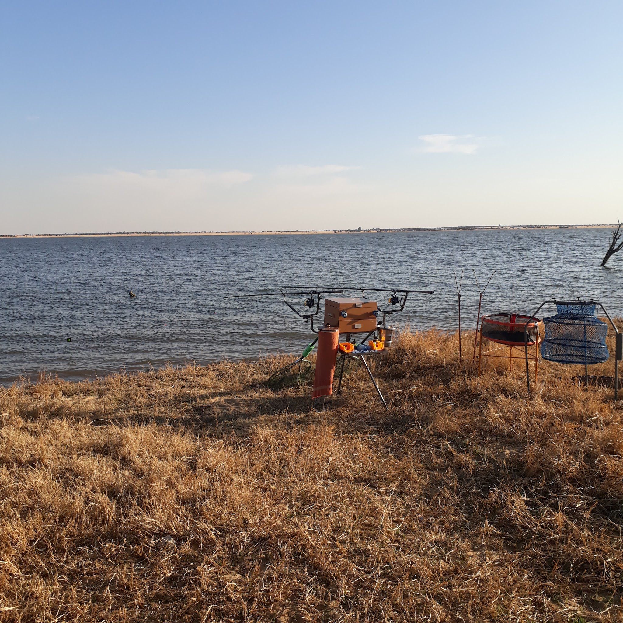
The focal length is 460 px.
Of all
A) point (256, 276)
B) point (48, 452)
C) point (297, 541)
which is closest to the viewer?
point (297, 541)

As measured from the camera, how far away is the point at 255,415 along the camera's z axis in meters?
5.95

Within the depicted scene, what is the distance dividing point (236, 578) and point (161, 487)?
43.5 inches

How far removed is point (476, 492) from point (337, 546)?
1389 mm

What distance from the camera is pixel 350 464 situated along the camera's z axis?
4.21 m

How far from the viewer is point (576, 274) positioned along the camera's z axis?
32.1m

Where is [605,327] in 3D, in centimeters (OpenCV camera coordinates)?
(381, 21, 590)

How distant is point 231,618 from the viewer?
2.54 meters

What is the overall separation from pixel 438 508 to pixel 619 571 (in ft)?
3.90

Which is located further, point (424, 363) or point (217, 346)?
point (217, 346)

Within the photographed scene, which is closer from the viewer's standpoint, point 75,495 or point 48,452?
point 75,495

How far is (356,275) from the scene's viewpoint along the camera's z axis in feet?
117

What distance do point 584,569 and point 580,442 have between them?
1.51m

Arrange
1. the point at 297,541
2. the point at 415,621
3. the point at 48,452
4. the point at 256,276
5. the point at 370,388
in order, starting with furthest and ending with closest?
1. the point at 256,276
2. the point at 370,388
3. the point at 48,452
4. the point at 297,541
5. the point at 415,621

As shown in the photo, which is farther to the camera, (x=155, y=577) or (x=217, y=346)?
(x=217, y=346)

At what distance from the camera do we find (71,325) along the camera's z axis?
55.4 ft

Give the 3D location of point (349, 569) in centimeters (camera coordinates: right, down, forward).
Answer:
(24, 163, 288)

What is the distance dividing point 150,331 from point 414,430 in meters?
12.5

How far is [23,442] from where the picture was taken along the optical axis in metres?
4.49

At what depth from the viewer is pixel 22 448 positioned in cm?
441

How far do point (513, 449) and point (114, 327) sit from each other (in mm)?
14884

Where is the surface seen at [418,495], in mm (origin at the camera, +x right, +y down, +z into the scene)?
(884, 1526, 3775)

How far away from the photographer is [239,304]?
20922mm
